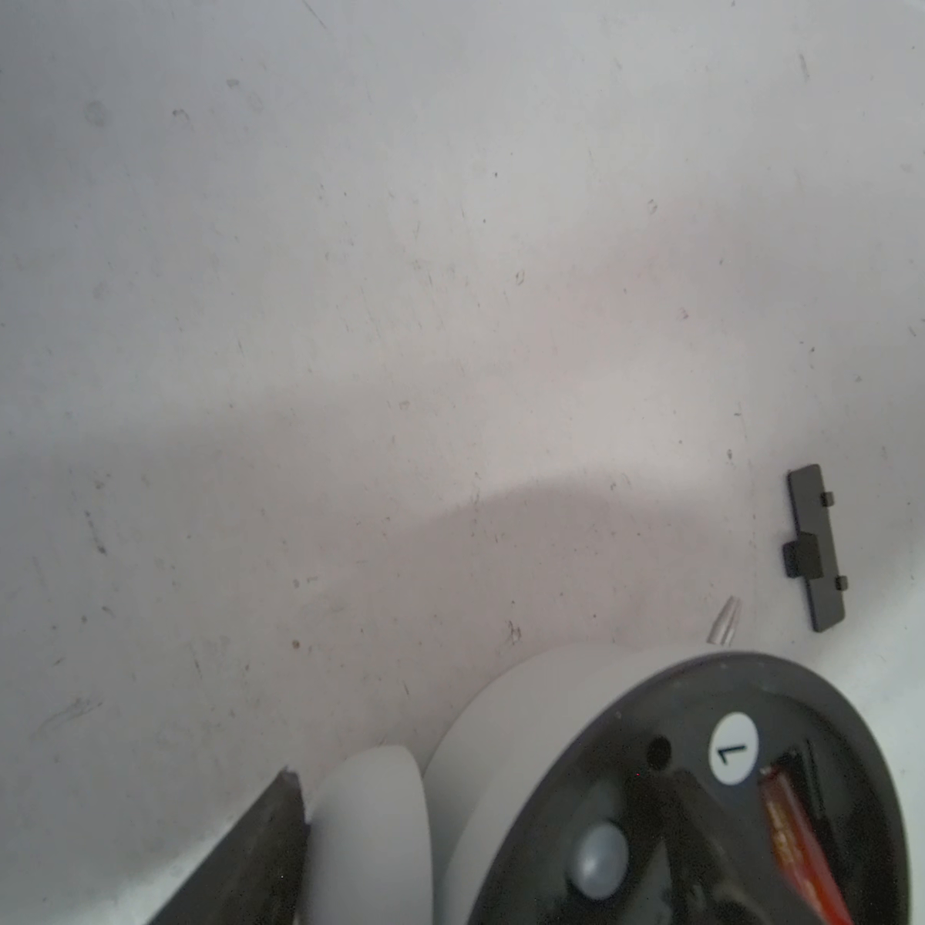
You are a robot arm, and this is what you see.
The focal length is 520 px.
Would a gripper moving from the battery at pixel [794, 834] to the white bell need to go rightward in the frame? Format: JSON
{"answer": "no"}
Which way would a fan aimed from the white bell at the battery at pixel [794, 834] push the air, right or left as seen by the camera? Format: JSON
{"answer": "right"}
